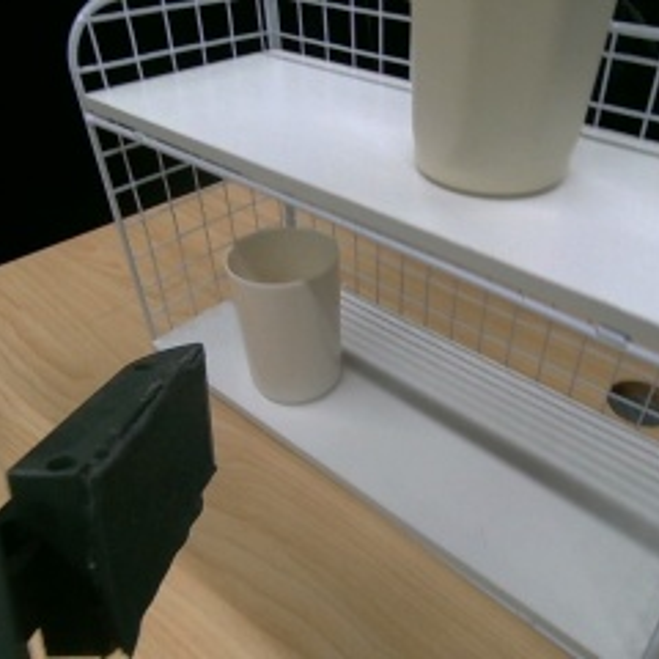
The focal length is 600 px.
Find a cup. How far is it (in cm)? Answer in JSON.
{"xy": [281, 259], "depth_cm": 40.6}
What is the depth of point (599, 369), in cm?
46.8
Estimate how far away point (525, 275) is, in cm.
20.9
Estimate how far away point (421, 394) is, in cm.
42.2
